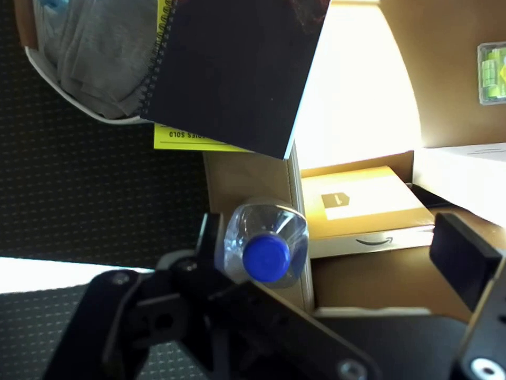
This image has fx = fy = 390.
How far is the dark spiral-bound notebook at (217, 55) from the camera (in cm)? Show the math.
Actual span ~ 15.2 cm
Endpoints: (158, 40), (306, 79)
Span in pixels = sqrt((306 - 158)**2 + (79 - 40)**2) = 153 px
Distance from the camera = focal length * actual span / span in pixels = 390 * 15.2 / 153 = 38.7 cm
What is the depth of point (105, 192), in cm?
109.4
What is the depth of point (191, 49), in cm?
38.4
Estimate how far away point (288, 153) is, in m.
0.388
